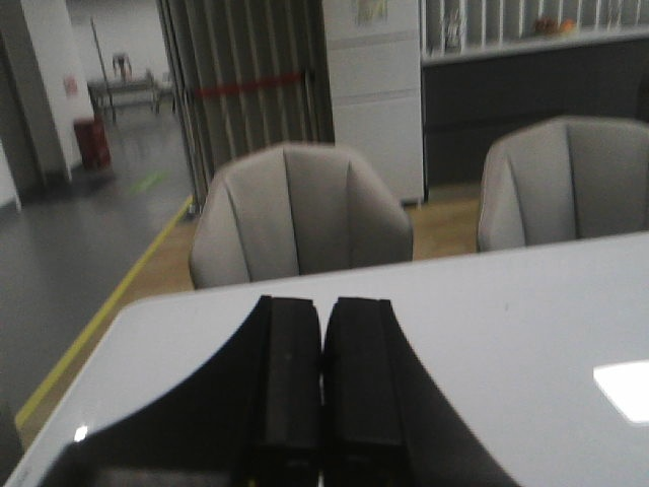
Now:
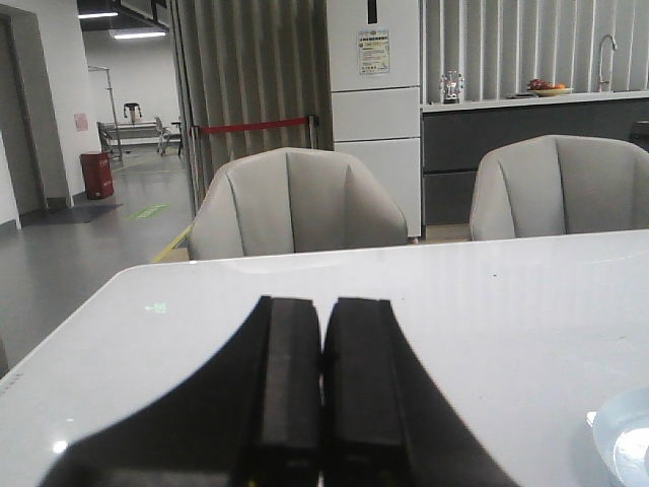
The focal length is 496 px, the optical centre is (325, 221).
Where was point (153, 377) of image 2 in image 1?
hidden
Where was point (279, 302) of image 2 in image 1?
on the gripper
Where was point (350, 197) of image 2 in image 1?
[352, 199]
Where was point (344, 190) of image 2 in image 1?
[346, 191]
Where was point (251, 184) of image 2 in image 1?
[250, 190]
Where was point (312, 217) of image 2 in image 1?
[315, 220]
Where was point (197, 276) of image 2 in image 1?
[201, 313]
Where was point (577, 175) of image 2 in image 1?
[588, 165]
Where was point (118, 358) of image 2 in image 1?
hidden
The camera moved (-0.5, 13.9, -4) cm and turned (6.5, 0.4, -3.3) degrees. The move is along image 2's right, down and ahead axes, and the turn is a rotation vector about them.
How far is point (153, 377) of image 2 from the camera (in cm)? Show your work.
Same point in image 1: hidden, so can't triangulate
Depth by eye ≈ 53.8 cm
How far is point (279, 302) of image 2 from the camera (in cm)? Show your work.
Same point in image 1: it moves with the camera, so can't triangulate
Depth by eye ≈ 11.3 cm
